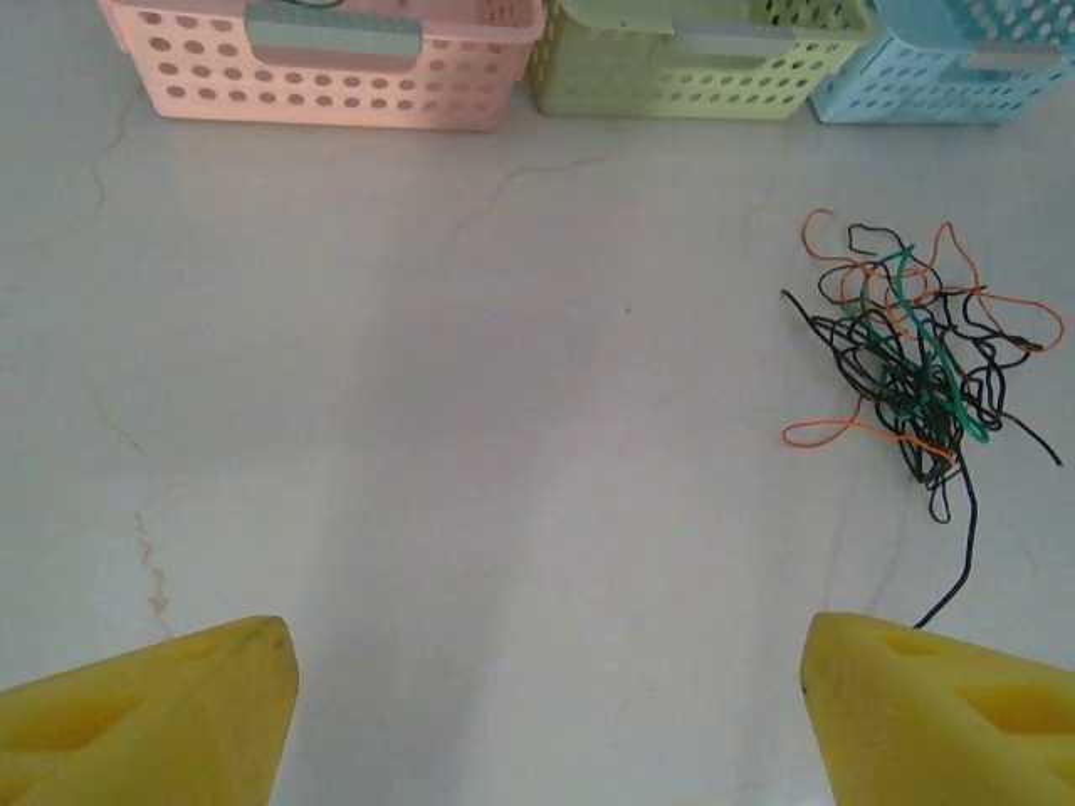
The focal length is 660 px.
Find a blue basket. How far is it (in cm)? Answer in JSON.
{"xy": [949, 59], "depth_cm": 43.4}
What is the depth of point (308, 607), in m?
0.293
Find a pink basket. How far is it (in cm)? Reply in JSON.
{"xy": [195, 57], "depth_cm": 31.6}
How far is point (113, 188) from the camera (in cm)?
33.9
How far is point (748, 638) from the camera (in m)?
0.337
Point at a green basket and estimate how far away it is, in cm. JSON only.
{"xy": [610, 57], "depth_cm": 37.9}
